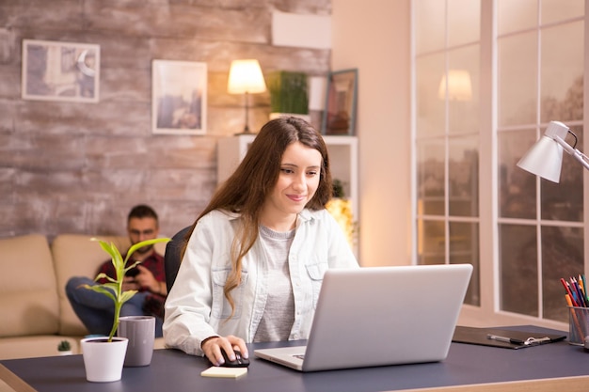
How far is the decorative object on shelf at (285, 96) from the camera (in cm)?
554.7
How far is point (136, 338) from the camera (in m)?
1.879
